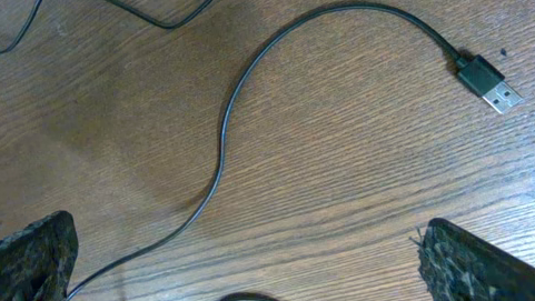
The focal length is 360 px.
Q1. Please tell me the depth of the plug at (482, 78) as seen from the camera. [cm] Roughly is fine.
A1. 18 cm

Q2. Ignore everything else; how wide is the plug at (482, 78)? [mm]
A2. 14 mm

